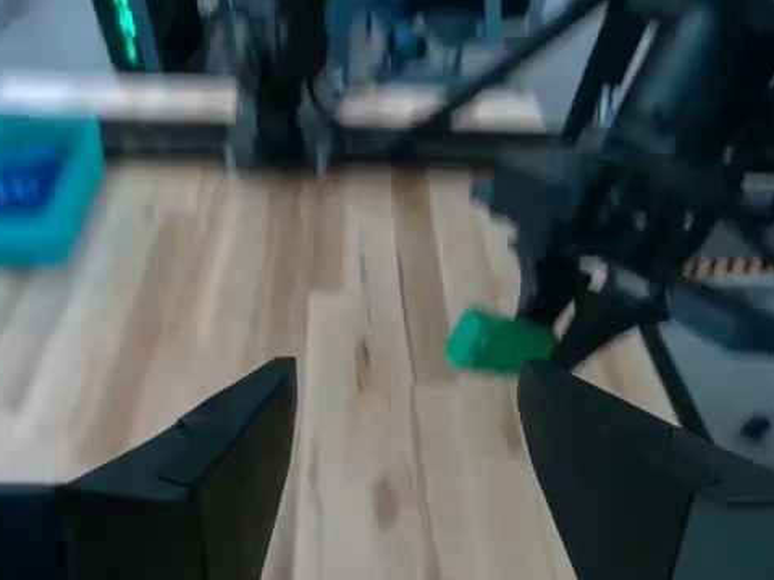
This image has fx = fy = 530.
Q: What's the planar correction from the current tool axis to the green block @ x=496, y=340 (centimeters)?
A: right 6 centimeters, then down 7 centimeters
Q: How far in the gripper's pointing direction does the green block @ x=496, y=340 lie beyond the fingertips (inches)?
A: 7 inches
